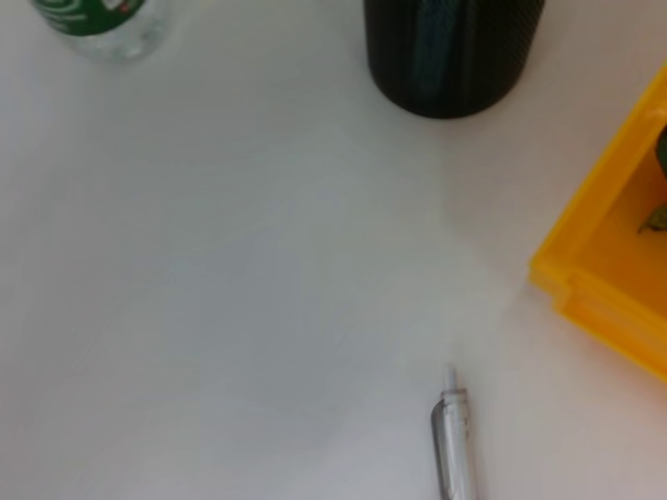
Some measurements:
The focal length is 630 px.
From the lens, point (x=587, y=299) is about 22.5 centimetres away.
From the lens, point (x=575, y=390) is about 26.6 centimetres away.
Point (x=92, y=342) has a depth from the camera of 29.4 centimetres.
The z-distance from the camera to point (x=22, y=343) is 29.7 centimetres.
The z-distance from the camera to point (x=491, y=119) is 30.9 centimetres.
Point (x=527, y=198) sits 29.5 centimetres from the camera.
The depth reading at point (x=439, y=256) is 29.0 centimetres.
